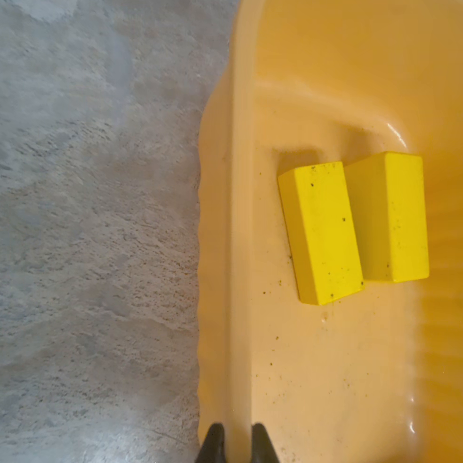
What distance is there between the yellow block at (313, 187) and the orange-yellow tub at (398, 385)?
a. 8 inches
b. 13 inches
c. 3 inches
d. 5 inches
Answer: d
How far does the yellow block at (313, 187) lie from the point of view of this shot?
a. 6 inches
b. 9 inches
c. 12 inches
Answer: a
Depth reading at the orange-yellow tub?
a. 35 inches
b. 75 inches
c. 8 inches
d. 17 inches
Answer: c
